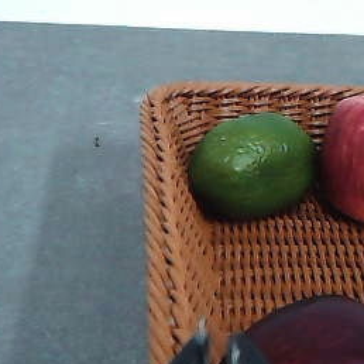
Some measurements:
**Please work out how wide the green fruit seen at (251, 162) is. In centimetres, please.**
7.3 cm

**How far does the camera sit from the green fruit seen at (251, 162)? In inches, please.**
13.4 in

